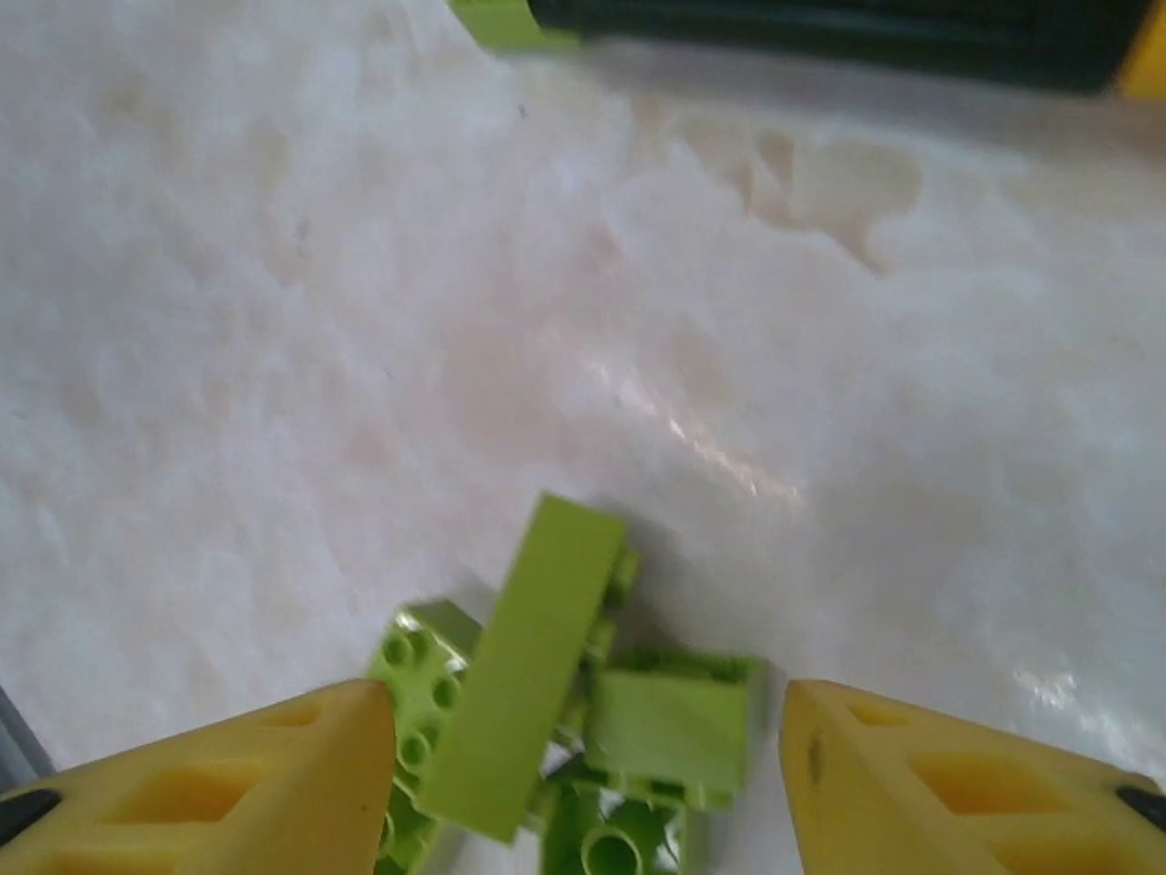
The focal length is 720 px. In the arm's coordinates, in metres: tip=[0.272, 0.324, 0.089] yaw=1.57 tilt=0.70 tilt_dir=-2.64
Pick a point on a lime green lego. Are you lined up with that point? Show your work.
Lime green lego: pixel (675, 715)
Spot straight below the gripper: (703, 649)
Offset right in the picture ≈ -0.001 m
Offset up in the picture ≈ -0.010 m
Picture right, in the arm's axes = (cos(yaw), sin(yaw)) = (cos(1.57), sin(1.57)) = (0.001, 1.000)
Picture up, in the arm's axes = (-sin(yaw), cos(yaw)) = (-1.000, 0.001)
Move = offset right × picture right + offset up × picture up = -0.001 × (0.001, 1.000) + (-0.010) × (-1.000, 0.001) = (0.010, -0.001) m
Goal = tip + move = (0.272, 0.324) + (0.010, -0.001) = (0.282, 0.323) m
Distance to move = √(0.010² + (-0.001)²) = 0.010 m
Lined up (within 0.02 m)? 0.010 < 0.02, so yes
